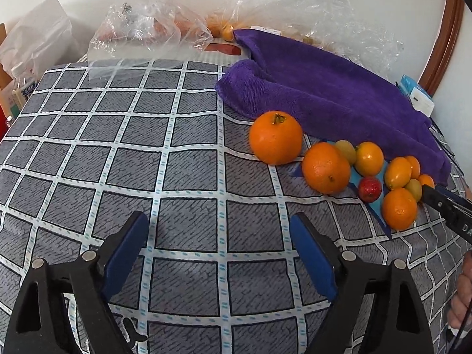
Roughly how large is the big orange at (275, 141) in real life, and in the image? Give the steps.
Physical size ≈ 3.9 cm
Edge pixels: (275, 110), (275, 165)
Apparent size = 165 - 110 = 55 px
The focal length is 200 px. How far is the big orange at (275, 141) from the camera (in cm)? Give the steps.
Depth = focal length * physical size / apparent size = 200 * 3.9 / 55 = 14.2 cm
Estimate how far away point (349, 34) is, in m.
0.315
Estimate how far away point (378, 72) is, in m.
0.349
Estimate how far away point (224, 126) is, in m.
0.167
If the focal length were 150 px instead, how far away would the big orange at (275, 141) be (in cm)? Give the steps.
Depth = focal length * physical size / apparent size = 150 * 3.9 / 55 = 10.6 cm
